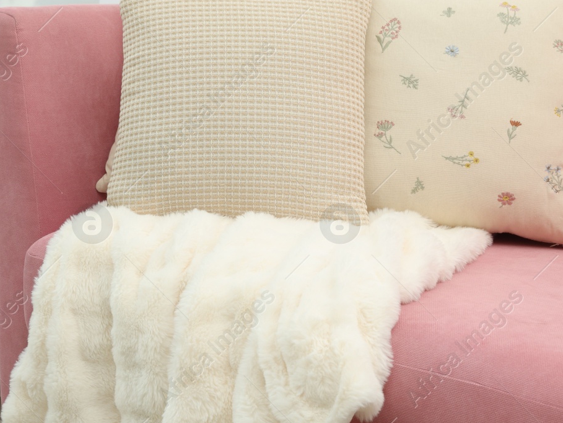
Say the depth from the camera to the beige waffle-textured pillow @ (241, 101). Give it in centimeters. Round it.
201 cm
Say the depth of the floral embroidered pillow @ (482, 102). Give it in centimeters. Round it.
204 cm
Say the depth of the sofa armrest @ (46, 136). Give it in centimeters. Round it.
207 cm
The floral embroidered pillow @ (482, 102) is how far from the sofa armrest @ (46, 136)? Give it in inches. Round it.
28 in
